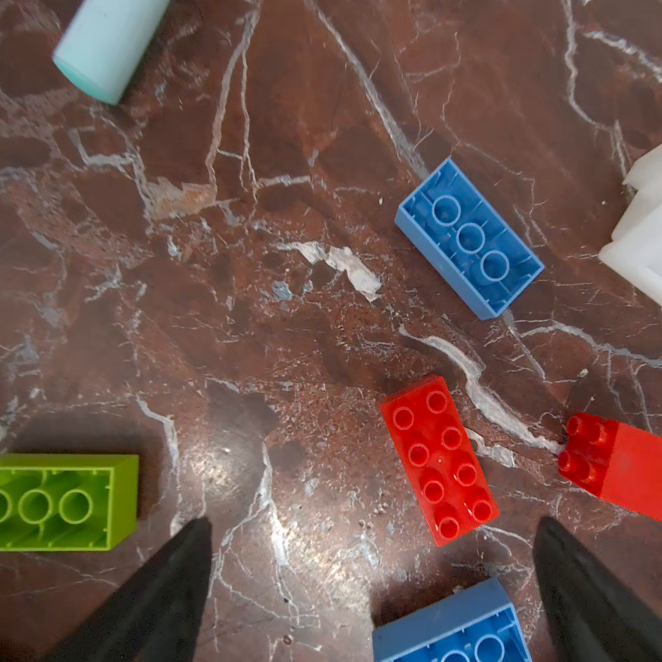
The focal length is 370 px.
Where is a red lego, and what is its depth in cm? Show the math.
Position in the image: (422, 419)
Opposite edges: (407, 473), (472, 446)
Apparent size = sqrt((472 - 407)**2 + (473 - 446)**2) = 70 px
Actual size ~ 3.1 cm
Distance = focal length * actual size / apparent size = 370 * 3.1 / 70 = 16.4 cm
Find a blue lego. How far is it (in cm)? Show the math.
Position in the image: (448, 219)
Opposite edges: (419, 186), (516, 297)
Apparent size = sqrt((516 - 419)**2 + (297 - 186)**2) = 147 px
Actual size ~ 6.6 cm
Distance = focal length * actual size / apparent size = 370 * 6.6 / 147 = 16.6 cm
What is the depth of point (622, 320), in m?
0.193
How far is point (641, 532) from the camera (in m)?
0.189
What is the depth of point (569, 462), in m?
0.174
